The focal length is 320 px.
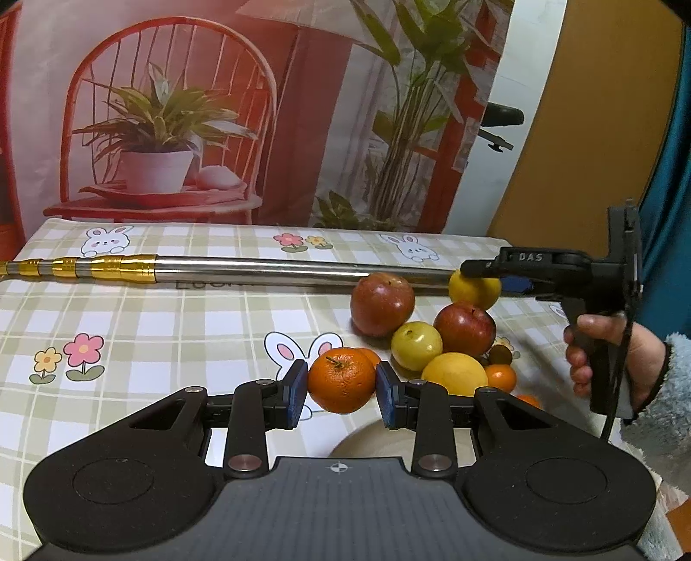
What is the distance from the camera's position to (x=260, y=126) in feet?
1.745

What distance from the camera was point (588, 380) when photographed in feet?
0.704

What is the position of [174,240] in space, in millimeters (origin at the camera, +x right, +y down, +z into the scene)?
(-216, -67, 382)

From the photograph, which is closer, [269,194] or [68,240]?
[68,240]

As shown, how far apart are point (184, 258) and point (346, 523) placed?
31.9cm

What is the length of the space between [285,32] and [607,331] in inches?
24.55

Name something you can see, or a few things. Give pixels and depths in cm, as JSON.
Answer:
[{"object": "yellow-green apple", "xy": [417, 345], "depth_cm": 27.5}, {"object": "pale plate", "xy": [367, 440], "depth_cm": 20.7}, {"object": "checked tablecloth", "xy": [130, 328], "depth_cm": 25.0}, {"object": "yellow citrus fruit", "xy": [456, 373], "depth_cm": 23.9}, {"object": "long steel pole", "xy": [259, 272], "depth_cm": 33.4}, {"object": "orange tangerine", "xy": [341, 380], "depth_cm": 14.0}]

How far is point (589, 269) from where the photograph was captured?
0.693 ft

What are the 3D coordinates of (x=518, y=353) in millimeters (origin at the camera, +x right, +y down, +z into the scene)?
(225, 78, 356)

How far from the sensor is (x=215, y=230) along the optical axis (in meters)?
0.426

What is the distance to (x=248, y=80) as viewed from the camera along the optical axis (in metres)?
0.463

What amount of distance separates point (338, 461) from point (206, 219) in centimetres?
62.9

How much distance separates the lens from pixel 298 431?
22.2 centimetres

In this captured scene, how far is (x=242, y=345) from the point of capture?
276 mm

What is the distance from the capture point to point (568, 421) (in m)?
0.275

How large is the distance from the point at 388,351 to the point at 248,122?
474mm

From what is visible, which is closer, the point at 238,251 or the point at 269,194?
the point at 238,251

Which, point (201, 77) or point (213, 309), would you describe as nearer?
point (213, 309)
